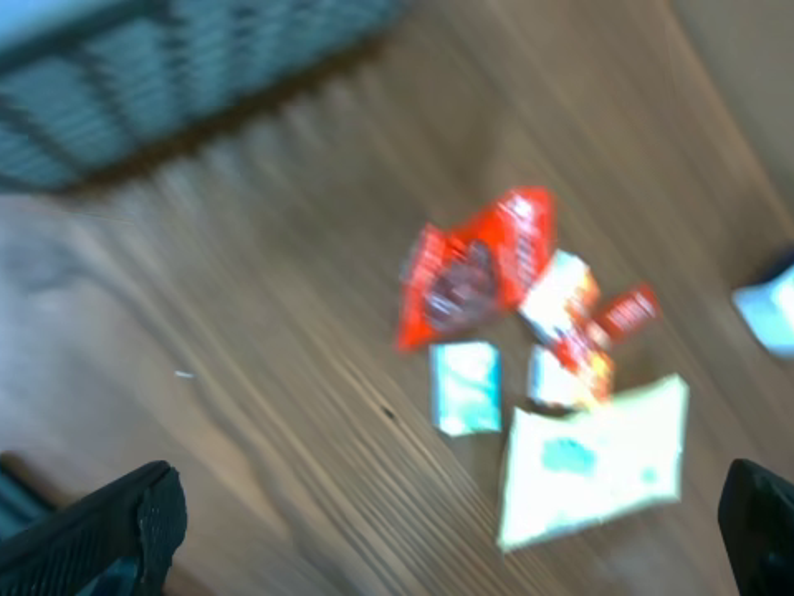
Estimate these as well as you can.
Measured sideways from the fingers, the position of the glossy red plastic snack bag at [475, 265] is 0.7 inches right.
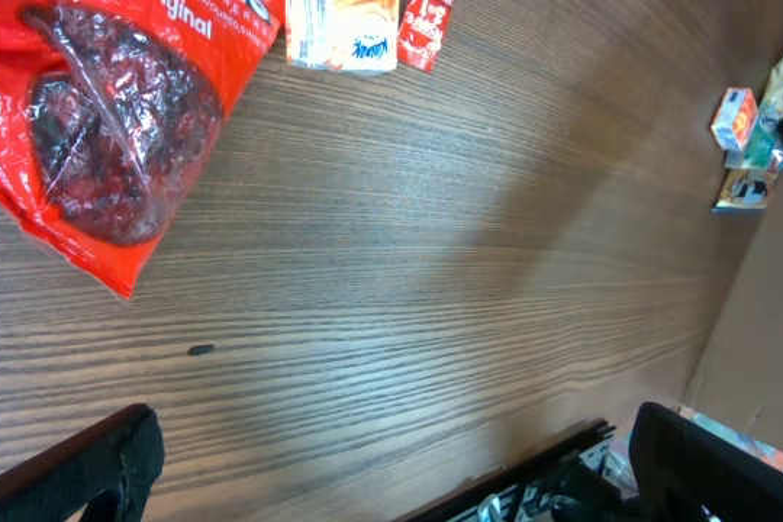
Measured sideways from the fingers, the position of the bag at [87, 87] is 3.6 inches left.
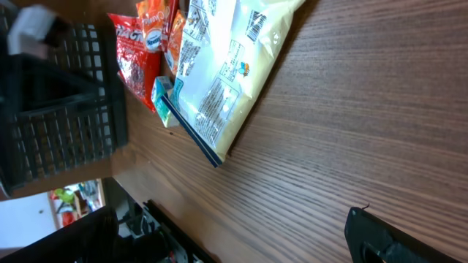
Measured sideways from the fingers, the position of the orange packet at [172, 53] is 3.2 inches left.
